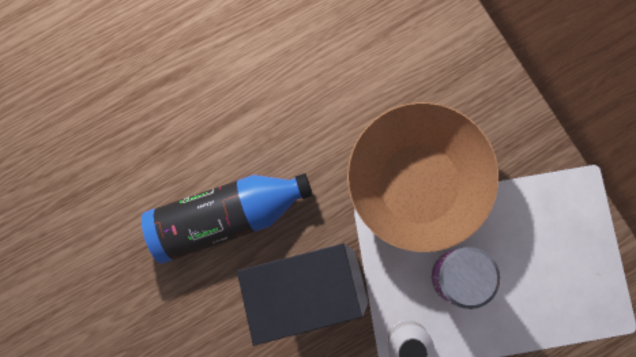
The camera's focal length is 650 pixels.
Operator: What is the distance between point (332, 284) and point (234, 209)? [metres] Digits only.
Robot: 0.243
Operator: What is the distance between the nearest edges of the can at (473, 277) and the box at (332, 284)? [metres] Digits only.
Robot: 0.083
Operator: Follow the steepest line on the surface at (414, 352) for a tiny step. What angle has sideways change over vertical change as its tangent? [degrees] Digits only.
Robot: 90
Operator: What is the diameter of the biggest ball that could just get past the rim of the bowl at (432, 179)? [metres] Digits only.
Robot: 0.175
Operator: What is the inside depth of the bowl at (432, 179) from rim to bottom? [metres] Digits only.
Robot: 0.072
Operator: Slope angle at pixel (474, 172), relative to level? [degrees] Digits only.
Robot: 57
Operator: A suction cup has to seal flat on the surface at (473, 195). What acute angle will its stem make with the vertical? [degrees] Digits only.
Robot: 57
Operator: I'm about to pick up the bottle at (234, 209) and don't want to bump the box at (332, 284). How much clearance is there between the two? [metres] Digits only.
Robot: 0.054
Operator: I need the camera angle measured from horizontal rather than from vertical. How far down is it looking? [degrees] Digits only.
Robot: 80
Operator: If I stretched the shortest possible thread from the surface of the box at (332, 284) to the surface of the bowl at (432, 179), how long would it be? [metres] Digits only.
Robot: 0.030
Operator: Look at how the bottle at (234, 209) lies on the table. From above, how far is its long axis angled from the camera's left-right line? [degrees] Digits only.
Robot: 18
